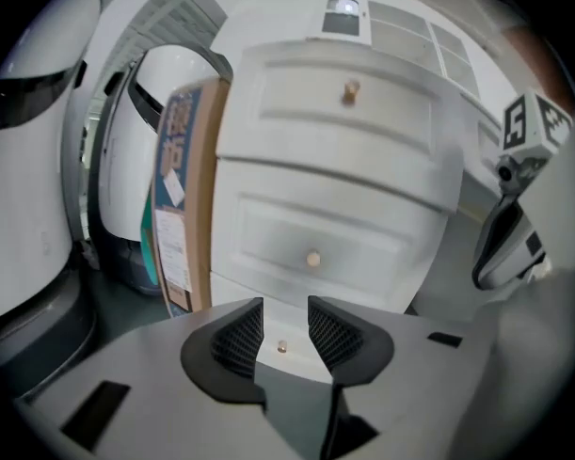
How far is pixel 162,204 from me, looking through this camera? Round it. 24 centimetres
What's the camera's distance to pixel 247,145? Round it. 19 centimetres
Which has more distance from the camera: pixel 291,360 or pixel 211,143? pixel 291,360
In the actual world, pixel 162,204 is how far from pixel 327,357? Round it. 36 centimetres
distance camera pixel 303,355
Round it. 28 centimetres
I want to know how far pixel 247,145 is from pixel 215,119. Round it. 9 centimetres
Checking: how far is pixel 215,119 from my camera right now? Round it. 19 centimetres
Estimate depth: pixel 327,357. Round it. 7 centimetres
